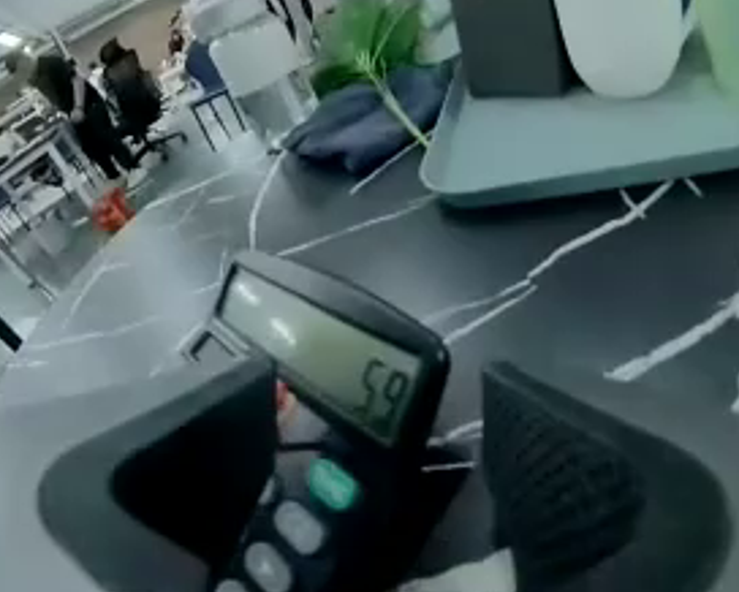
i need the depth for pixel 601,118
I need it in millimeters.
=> Around 213 millimeters.
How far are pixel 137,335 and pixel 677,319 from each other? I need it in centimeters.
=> That's roughly 29.5 centimeters.
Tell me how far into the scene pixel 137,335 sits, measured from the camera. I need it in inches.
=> Depth: 10.4 inches.
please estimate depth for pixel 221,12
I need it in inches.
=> The depth is 11.5 inches.
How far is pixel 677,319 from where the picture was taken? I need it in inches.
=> Roughly 5.1 inches from the viewpoint.
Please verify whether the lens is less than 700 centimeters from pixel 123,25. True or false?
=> true
